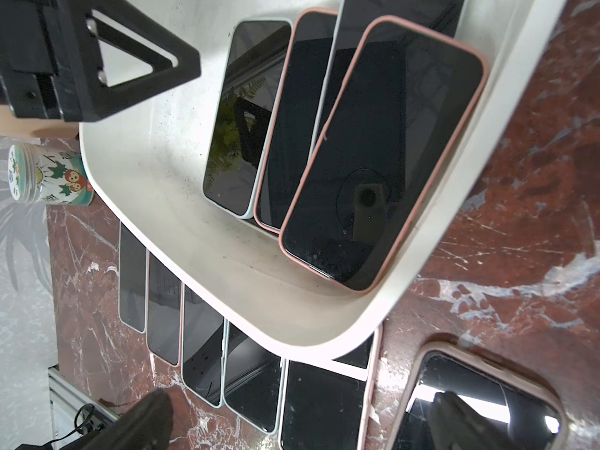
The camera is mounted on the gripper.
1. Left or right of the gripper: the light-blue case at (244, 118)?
Left.
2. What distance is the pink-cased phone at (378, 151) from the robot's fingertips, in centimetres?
Approx. 13.7 centimetres.
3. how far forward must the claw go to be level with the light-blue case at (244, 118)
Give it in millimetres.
Approx. 196 millimetres.
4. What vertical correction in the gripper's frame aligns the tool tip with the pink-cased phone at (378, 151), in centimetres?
6.0 centimetres up.
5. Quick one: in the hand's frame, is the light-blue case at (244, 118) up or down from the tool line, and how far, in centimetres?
7.3 centimetres up.
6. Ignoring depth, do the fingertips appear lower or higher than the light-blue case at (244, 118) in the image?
Lower.
